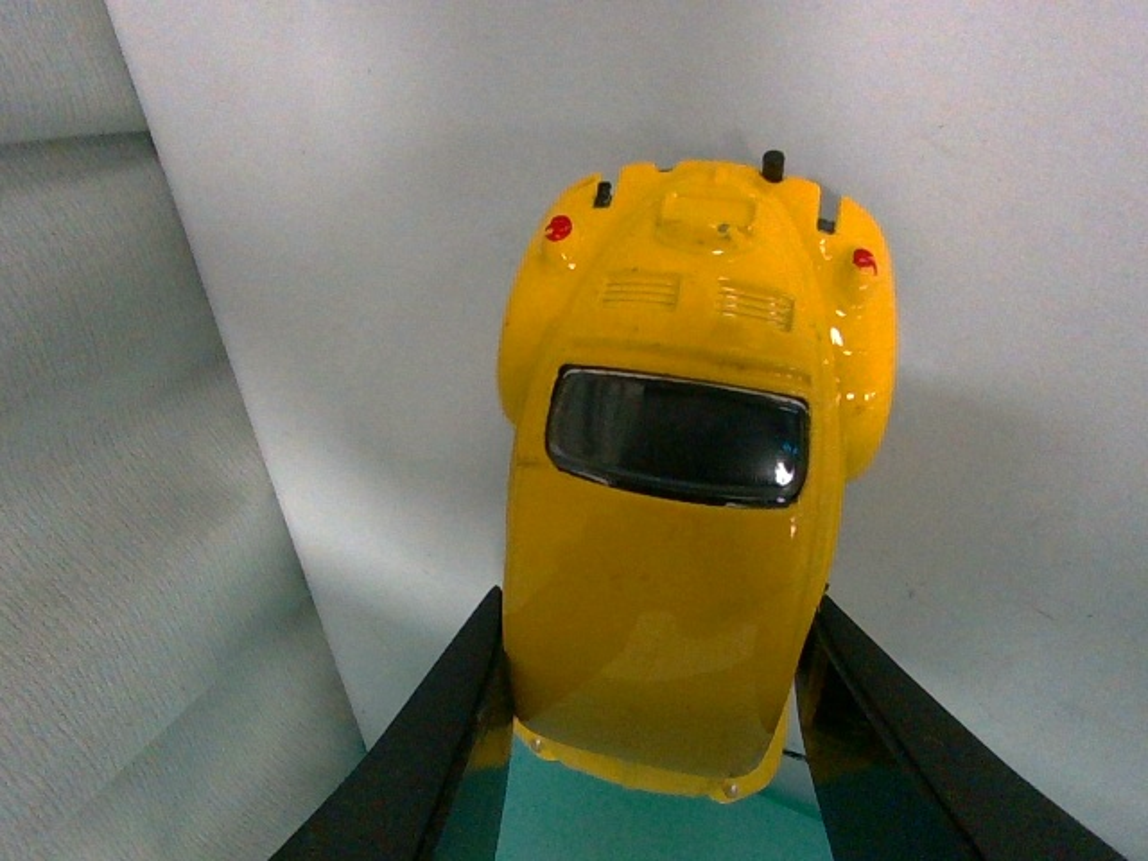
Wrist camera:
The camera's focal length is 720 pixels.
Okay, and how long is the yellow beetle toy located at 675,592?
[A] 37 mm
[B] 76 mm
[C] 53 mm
[B] 76 mm
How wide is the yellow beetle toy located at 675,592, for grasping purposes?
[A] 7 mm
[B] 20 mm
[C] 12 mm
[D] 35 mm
[D] 35 mm
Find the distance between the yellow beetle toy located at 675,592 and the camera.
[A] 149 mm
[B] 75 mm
[B] 75 mm
